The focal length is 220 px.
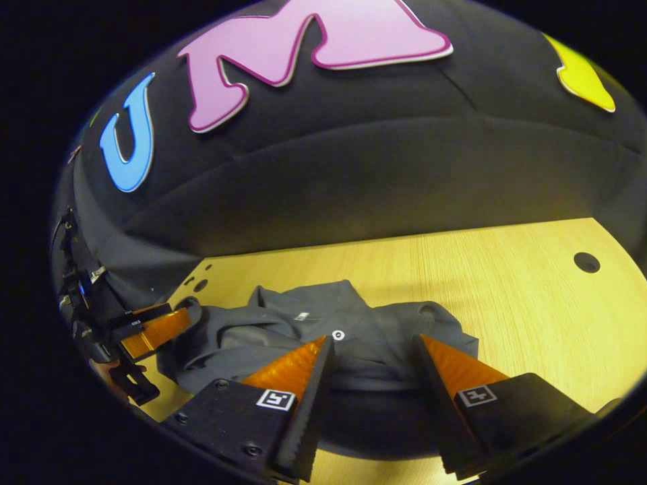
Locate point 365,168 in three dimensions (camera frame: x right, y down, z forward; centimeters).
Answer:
(5.3, -11.3, 26.9)

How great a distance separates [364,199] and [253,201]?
0.631ft

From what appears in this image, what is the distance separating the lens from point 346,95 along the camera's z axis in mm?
189

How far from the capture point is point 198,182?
0.338 m

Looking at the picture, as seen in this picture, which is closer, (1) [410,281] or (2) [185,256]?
(1) [410,281]

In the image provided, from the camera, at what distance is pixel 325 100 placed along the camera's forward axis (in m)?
0.199

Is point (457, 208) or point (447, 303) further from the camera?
point (457, 208)

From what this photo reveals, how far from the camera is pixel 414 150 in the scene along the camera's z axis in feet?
0.754

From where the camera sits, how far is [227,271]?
526 millimetres

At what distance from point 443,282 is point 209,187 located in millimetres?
423

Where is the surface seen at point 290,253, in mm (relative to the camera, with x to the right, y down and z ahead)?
(-73, 27, 476)

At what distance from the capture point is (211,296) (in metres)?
0.456

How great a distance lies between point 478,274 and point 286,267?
1.147 feet

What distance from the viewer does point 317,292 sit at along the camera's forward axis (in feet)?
1.049

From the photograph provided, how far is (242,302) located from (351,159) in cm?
34.8

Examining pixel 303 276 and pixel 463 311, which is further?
pixel 303 276

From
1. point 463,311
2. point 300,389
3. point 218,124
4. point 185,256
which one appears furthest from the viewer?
point 185,256

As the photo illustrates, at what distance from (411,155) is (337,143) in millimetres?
95

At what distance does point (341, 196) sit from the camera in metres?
0.320

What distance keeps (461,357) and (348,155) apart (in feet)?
0.884

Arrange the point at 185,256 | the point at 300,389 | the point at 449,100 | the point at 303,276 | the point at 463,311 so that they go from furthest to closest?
1. the point at 185,256
2. the point at 303,276
3. the point at 463,311
4. the point at 449,100
5. the point at 300,389

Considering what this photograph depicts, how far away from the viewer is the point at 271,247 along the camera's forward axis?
0.484m

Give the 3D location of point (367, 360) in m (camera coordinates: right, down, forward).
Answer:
(0.039, 0.136, 0.187)
